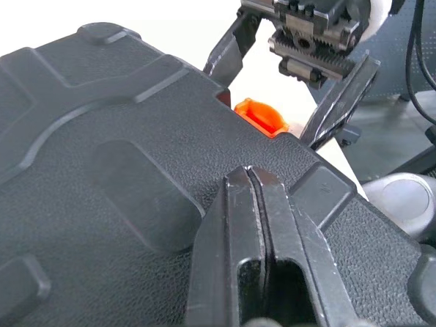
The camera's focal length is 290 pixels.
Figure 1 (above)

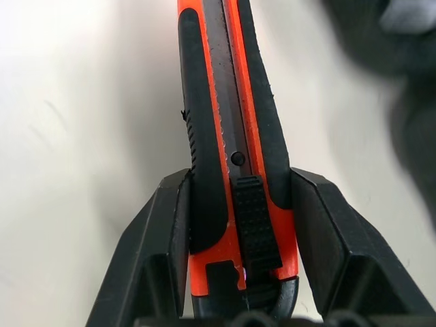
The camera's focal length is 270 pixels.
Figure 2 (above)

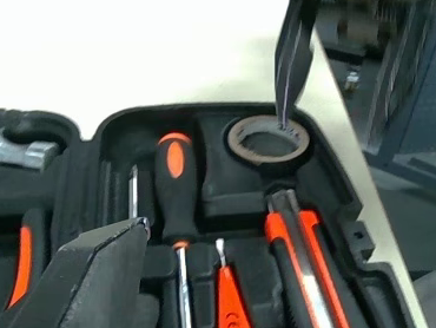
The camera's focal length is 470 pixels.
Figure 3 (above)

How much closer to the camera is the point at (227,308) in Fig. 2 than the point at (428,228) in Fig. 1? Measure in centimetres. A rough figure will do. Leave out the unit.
25
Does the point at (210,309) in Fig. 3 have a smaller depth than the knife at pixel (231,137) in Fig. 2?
No.
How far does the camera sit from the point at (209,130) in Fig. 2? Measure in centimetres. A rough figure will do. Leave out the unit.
9
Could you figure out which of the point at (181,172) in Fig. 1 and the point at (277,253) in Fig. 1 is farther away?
point at (181,172) in Fig. 1
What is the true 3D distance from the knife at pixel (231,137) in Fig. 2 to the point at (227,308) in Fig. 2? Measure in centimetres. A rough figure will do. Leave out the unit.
6
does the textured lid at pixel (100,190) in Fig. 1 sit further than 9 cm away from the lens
Yes.
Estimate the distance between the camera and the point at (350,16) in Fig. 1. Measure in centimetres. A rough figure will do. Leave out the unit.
15
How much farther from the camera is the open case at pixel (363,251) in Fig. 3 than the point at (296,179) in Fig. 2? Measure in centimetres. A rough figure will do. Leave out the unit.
14
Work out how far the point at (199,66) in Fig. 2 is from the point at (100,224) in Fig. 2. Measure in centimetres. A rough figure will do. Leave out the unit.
8
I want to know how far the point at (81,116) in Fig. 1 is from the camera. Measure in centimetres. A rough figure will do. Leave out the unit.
13
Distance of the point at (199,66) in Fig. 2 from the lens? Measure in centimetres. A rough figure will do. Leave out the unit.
10
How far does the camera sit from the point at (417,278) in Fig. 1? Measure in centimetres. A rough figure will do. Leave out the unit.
10
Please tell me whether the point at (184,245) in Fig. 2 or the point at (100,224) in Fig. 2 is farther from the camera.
point at (100,224) in Fig. 2
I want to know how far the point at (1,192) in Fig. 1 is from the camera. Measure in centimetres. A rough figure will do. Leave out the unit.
11
